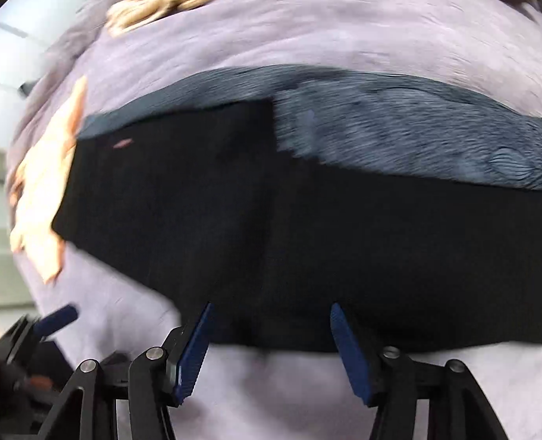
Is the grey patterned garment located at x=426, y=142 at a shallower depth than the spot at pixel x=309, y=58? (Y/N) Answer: Y
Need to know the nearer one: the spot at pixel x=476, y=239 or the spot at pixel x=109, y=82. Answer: the spot at pixel x=476, y=239
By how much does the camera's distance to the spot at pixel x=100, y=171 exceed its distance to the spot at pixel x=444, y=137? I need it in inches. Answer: about 4.2 inches
